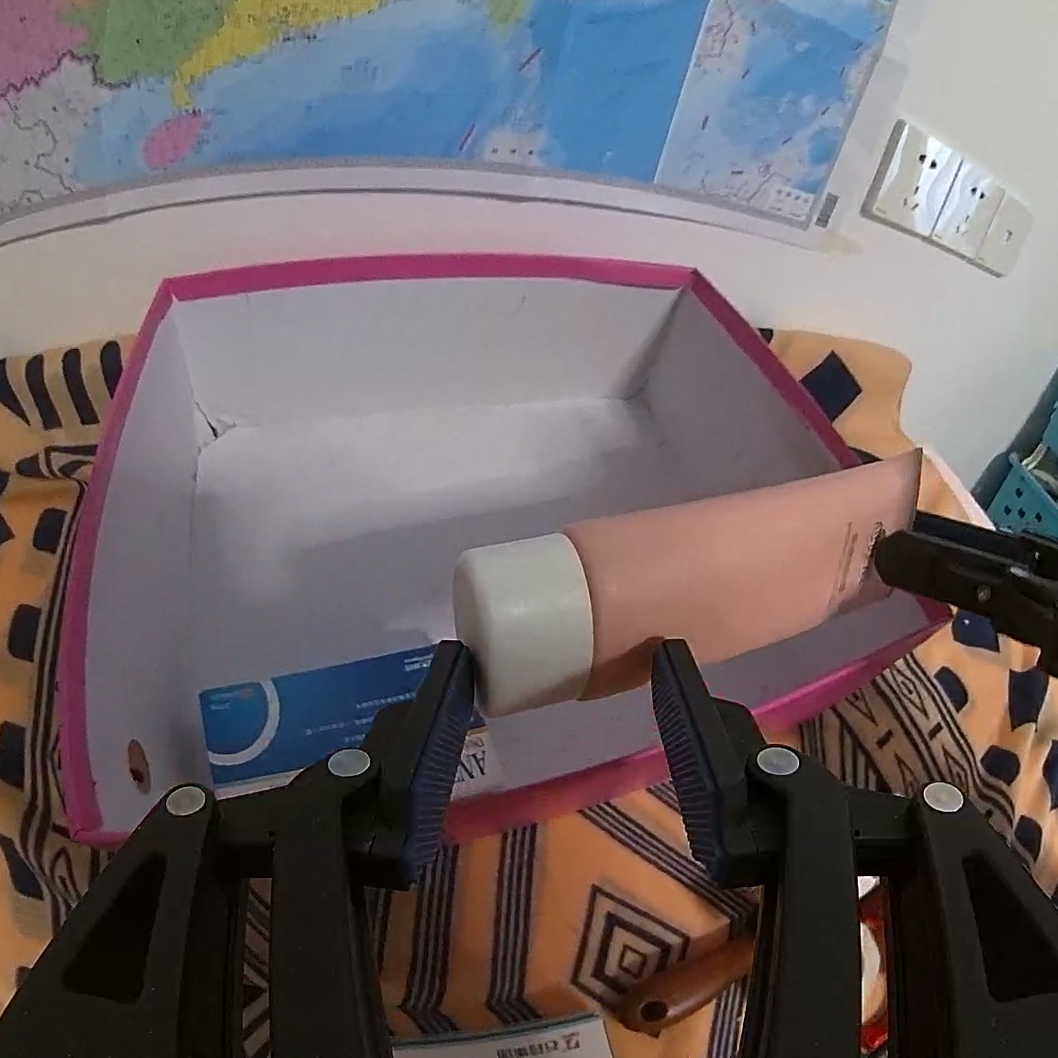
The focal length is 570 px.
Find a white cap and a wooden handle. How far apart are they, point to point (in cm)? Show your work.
White cap: pixel (524, 612), depth ≈ 11.0 cm
Wooden handle: pixel (682, 989), depth ≈ 15.1 cm
Offset across the image ≈ 16.6 cm
Depth offset = 15.1 − 11.0 = 4.1 cm
Straight-line distance = √(offset across the image² + depth offset²) = √(16.6² + 4.1²) = 17.1 cm
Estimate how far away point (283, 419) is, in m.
0.292
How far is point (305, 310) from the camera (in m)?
0.246
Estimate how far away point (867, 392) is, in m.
0.443
